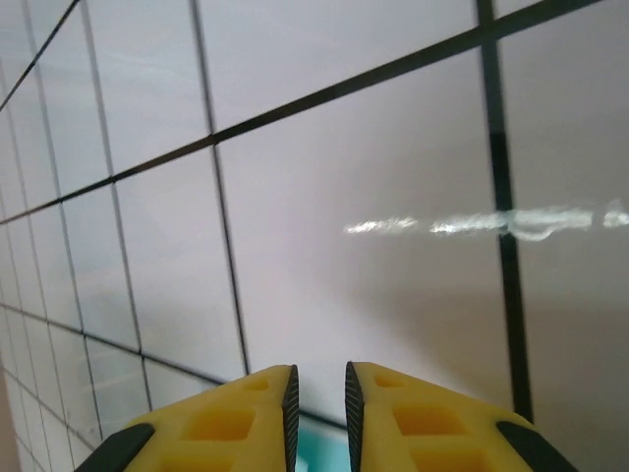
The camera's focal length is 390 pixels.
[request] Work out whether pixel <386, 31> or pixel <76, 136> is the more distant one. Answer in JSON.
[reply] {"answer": "pixel <76, 136>"}
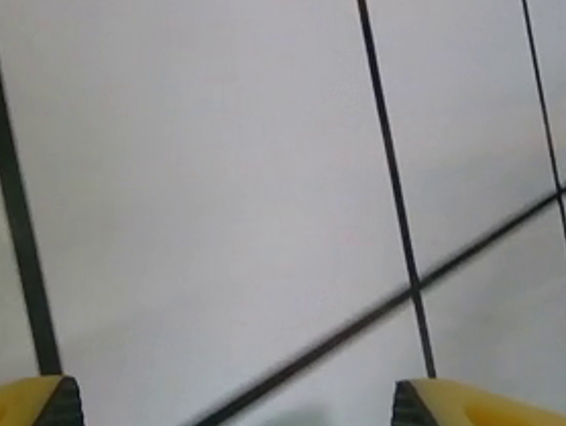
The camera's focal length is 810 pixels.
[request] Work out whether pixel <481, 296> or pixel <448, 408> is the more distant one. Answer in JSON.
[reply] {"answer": "pixel <481, 296>"}
